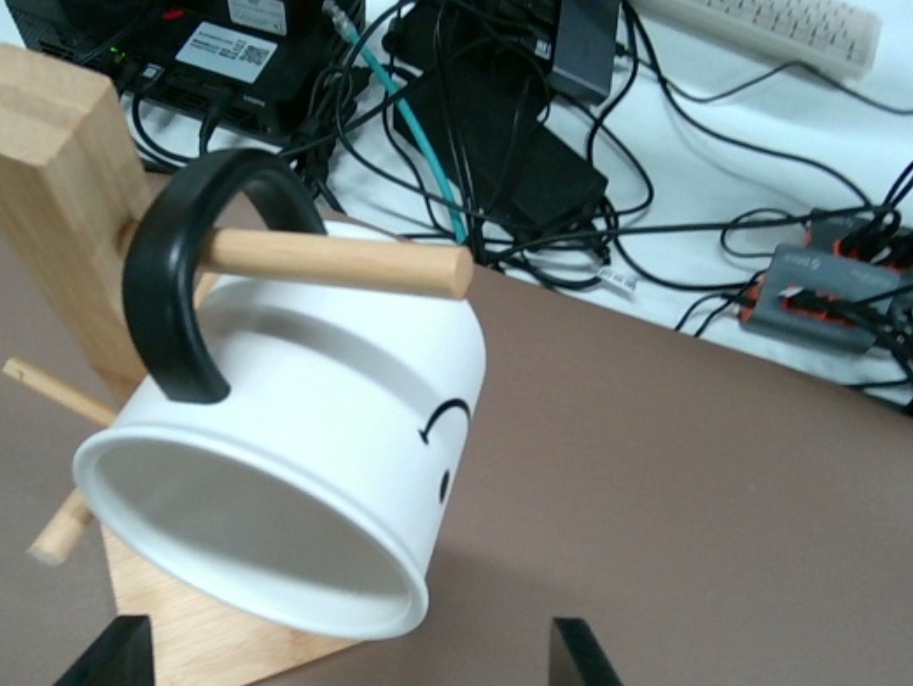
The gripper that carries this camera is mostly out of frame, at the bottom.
jaw tip to the cup seen at 303,482 distance - 5.1 cm
